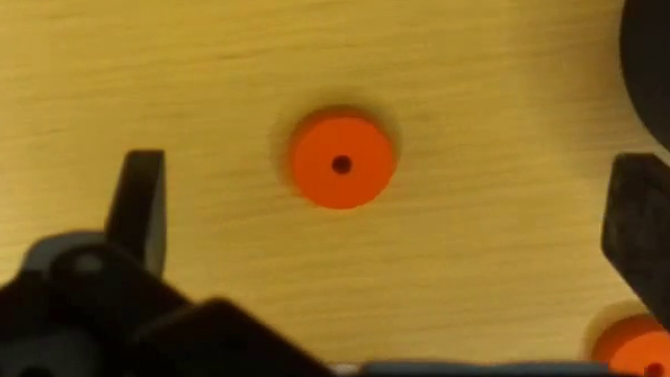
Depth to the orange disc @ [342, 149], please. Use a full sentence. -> The z-distance from the camera to the orange disc @ [342, 149] is 11.5 inches.
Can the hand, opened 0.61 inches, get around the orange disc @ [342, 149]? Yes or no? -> No.
